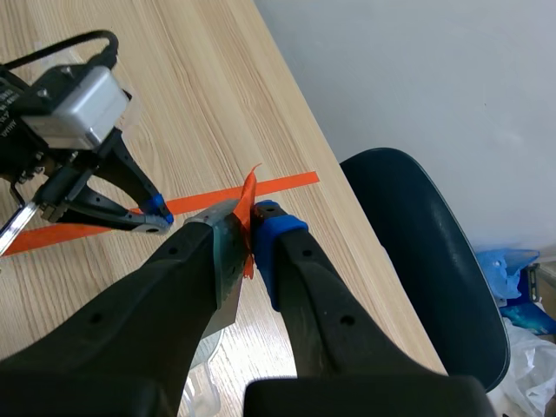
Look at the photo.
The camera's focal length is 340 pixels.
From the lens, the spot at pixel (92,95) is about 0.197 meters away.
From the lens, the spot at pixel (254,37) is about 0.637 meters away.
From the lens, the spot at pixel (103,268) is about 0.348 meters away.
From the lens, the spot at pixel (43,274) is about 0.319 meters away.
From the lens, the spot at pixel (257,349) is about 0.397 meters away.
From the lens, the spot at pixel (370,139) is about 1.220 meters away.
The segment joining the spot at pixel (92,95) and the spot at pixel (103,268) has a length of 0.211 meters.
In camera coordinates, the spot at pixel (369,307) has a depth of 0.512 meters.
